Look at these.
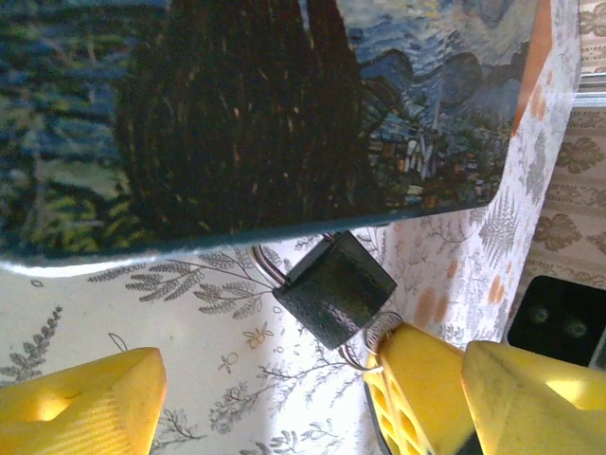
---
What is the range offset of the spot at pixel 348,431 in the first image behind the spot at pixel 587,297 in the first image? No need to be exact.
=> Just about 0.09 m.
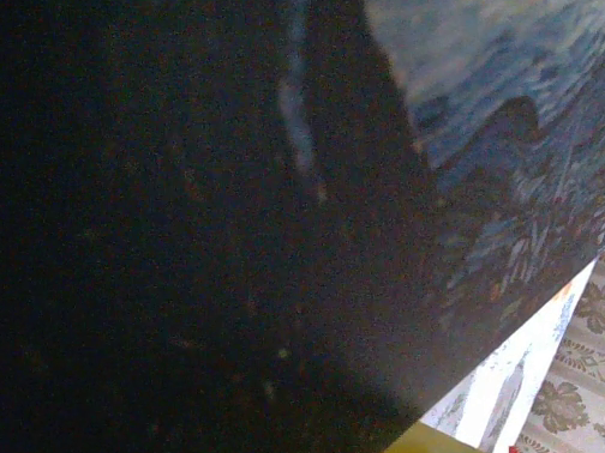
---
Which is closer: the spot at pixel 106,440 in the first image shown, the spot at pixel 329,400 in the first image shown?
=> The spot at pixel 106,440 in the first image shown is nearer the lens.
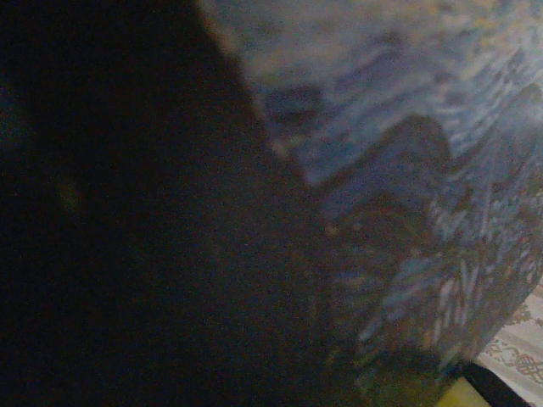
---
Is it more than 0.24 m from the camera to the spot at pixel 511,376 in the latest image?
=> Yes.
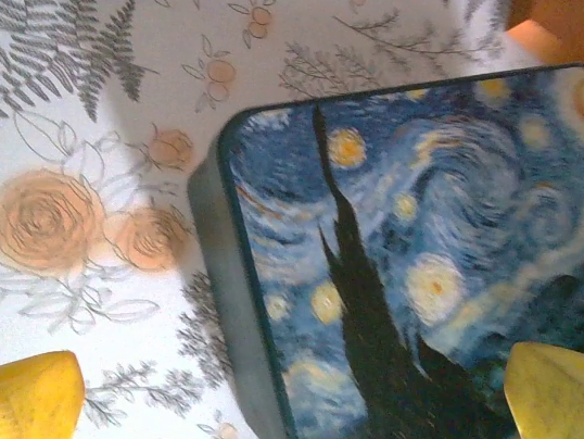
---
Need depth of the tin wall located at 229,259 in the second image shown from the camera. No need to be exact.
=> I'd say 0.04 m.
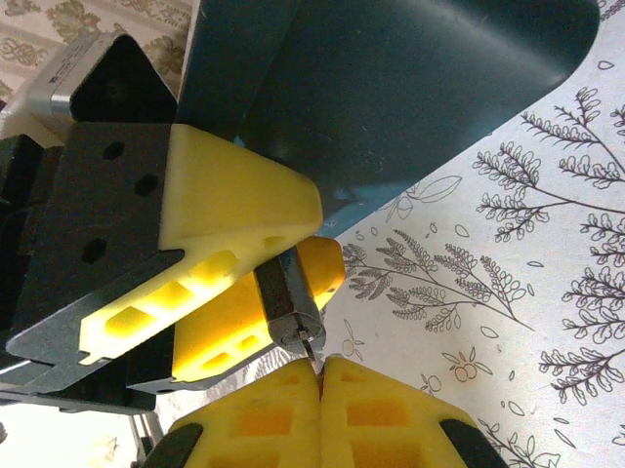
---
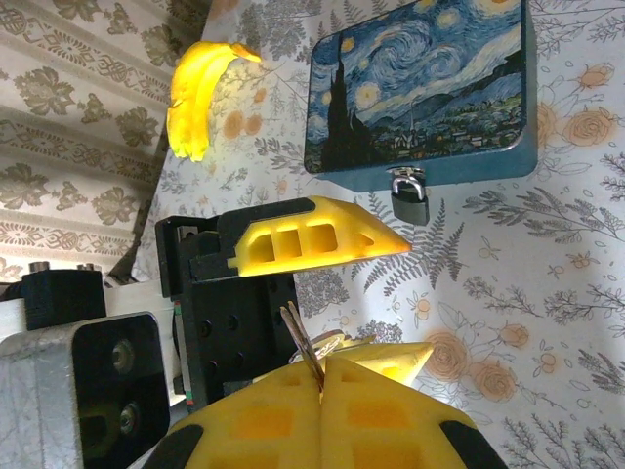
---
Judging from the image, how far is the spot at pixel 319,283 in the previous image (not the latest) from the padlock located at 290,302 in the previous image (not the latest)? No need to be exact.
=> Best guess: 0.03 m.
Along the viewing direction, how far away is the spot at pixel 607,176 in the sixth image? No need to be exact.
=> 0.26 m, roughly.
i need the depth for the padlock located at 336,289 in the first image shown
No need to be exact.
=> About 0.11 m.
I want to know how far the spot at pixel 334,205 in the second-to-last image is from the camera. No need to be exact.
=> Somewhere near 0.12 m.
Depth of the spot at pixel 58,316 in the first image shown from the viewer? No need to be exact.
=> 0.11 m or so.
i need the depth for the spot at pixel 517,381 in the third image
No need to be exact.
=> 0.51 m or so.
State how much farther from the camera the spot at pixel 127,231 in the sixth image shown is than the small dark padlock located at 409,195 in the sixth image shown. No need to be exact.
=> Depth difference is 0.36 m.
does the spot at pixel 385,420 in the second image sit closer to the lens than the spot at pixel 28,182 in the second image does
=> No.
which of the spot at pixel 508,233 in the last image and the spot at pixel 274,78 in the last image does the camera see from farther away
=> The spot at pixel 274,78 in the last image lies farther out.
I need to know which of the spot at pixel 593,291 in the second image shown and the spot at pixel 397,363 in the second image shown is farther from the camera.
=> The more distant is the spot at pixel 593,291 in the second image shown.
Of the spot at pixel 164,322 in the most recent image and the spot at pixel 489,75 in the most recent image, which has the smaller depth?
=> I'd say the spot at pixel 164,322 in the most recent image.
